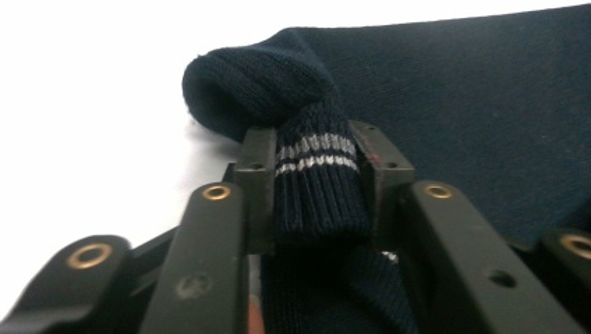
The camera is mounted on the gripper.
Need depth of the spot at [317, 91] from the camera. Use mm. Digits only.
107
